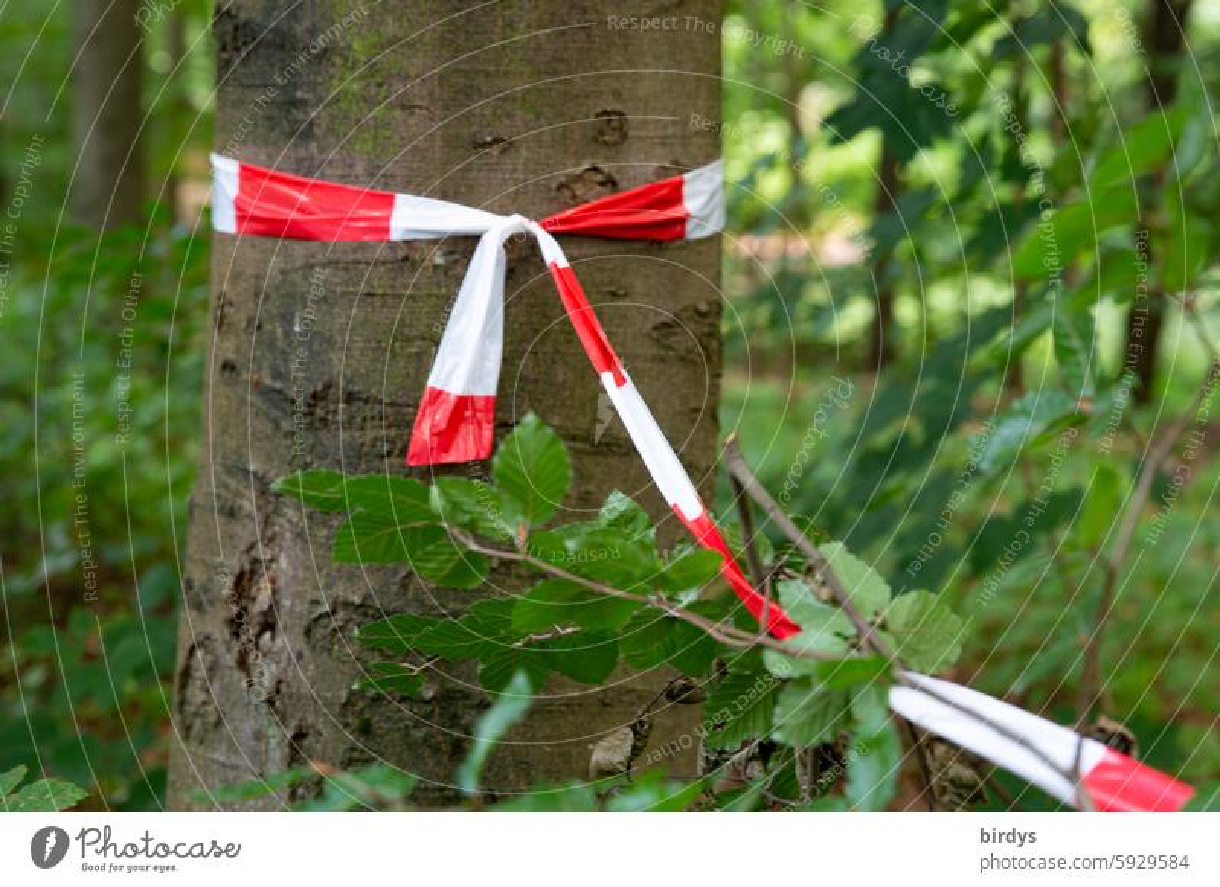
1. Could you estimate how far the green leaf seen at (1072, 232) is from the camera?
approx. 155 centimeters
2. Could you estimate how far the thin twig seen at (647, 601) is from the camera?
approx. 133 centimeters
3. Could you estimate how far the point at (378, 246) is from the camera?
approx. 174 centimeters
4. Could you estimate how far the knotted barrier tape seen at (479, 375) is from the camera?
approx. 172 centimeters
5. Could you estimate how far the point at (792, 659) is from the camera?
approx. 133 centimeters
